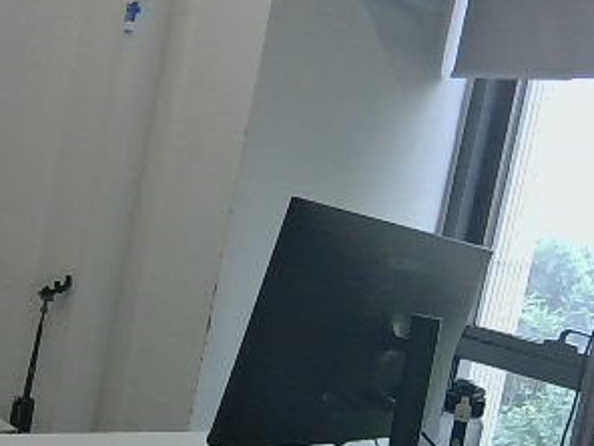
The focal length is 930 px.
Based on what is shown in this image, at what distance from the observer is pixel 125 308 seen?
8.888ft

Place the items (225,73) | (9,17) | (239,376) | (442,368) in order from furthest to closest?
1. (9,17)
2. (225,73)
3. (442,368)
4. (239,376)

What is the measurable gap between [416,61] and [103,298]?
1.202m

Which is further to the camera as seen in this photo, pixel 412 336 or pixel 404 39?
pixel 404 39

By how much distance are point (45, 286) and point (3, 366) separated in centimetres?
28.1

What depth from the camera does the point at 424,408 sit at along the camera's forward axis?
4.123ft

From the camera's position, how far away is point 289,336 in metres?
1.140

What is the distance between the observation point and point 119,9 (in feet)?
9.236

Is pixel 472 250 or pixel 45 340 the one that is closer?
pixel 472 250

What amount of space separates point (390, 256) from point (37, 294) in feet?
6.217

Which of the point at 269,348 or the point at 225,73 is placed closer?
the point at 269,348

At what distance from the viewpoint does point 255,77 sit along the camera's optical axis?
248.8 centimetres

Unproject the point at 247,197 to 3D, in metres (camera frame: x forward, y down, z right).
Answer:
(2.527, -0.066, -0.132)

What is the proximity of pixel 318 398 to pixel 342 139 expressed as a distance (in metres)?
1.623

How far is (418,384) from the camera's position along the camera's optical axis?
1.248m

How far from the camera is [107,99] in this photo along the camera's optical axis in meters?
2.806

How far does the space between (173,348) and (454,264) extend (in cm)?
130.9

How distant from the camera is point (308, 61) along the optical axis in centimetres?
261.7

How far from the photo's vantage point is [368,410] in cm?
130.4

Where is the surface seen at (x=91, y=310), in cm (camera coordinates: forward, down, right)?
(270.5, 25.5, -60.0)

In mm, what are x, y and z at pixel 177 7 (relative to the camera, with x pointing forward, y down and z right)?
(2710, -606, -338)

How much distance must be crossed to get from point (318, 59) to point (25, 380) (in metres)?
1.346

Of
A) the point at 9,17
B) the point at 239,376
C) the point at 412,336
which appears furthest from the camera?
the point at 9,17
